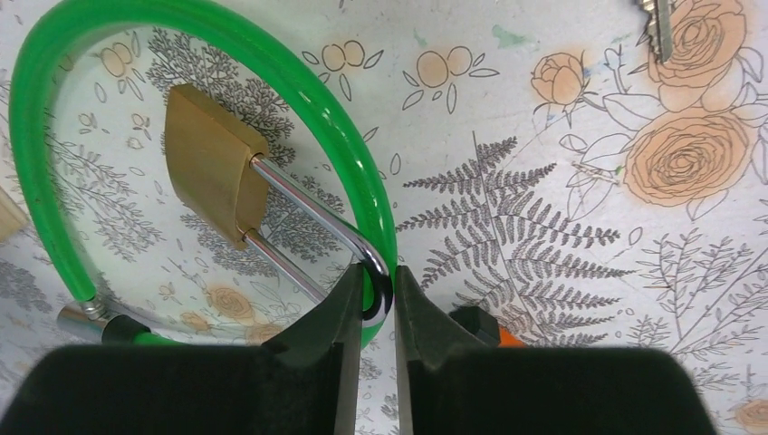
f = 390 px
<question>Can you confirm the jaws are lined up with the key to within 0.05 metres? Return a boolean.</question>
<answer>false</answer>
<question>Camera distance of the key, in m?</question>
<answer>It's 0.120 metres away.</answer>
